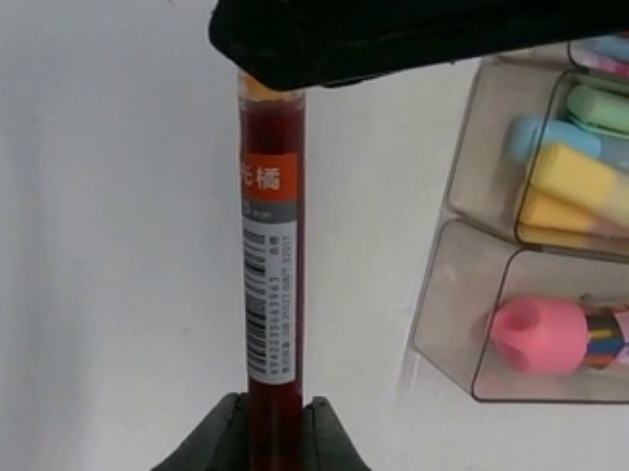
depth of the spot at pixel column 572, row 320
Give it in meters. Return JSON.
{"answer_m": 0.395}
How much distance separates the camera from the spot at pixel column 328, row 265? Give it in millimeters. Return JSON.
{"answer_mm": 375}
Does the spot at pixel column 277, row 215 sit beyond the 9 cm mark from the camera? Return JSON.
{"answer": true}
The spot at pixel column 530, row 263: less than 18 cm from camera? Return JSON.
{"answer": false}
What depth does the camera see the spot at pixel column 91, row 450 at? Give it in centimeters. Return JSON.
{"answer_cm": 35.3}
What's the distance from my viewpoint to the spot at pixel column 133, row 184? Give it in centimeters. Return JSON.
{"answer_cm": 32.9}
